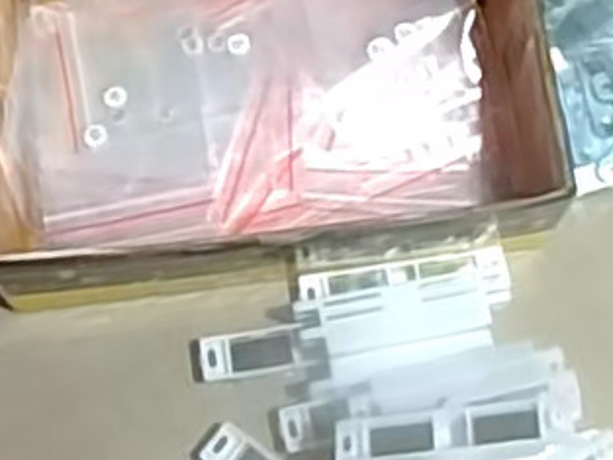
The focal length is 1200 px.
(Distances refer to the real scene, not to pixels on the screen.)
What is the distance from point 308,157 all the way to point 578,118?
13.2 cm

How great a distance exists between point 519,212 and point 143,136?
17.5 centimetres

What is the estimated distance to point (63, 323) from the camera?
55.1 cm

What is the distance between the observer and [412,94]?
21.81 inches

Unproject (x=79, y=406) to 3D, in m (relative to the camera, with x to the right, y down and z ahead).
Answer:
(-0.101, 0.078, 0.541)

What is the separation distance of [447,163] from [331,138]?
5.5cm

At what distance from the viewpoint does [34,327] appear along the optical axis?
1.808 feet

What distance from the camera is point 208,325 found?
0.55 metres

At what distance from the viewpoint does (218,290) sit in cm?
55.4

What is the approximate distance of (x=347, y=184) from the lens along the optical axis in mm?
545

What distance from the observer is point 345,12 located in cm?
56.3

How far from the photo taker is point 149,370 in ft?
1.78

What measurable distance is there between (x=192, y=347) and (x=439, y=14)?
193 mm

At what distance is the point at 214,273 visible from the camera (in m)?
0.55

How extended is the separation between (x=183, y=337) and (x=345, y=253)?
8.3 cm

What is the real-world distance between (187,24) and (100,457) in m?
0.20

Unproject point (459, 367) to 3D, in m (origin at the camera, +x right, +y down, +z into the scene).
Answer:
(0.065, 0.058, 0.512)

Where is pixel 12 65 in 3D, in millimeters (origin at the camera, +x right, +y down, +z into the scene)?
(-141, -79, 578)
